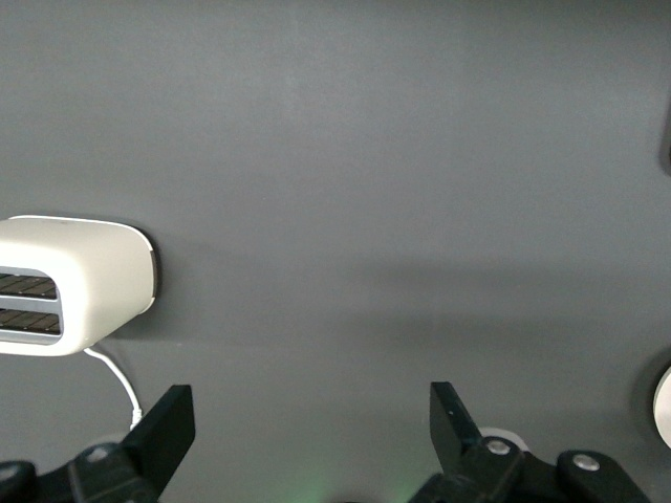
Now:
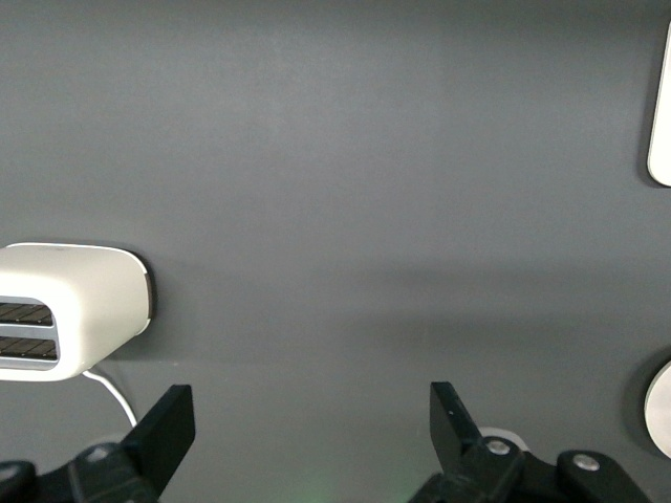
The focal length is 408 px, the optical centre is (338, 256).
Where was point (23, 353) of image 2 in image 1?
[25, 327]
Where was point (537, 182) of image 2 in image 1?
[556, 170]
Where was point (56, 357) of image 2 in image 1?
[59, 332]
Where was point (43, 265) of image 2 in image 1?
[47, 238]
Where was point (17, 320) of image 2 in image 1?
[20, 292]
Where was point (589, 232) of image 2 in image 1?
[607, 222]
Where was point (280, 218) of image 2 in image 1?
[291, 198]
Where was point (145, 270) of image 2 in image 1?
[150, 248]
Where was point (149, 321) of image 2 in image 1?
[153, 299]
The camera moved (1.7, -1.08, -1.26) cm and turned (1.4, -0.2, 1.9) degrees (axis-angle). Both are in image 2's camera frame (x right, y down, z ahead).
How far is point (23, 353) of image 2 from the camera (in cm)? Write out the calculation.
In image 1: (25, 327)
Lens distortion: small
With the camera's turn undone = (25, 327) rotated by (-1.4, 0.2, -1.9) degrees = (28, 347)
Shift in y = 347 - 353 = -6 px, too small to triangulate
Estimated depth: about 49.0 cm
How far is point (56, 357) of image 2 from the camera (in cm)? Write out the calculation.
In image 1: (59, 332)
Lens distortion: small
With the camera's turn undone = (59, 332) rotated by (-1.4, 0.2, -1.9) degrees = (63, 351)
Shift in x = 63 - 56 = 7 px, too small to triangulate
Estimated depth: about 47.6 cm
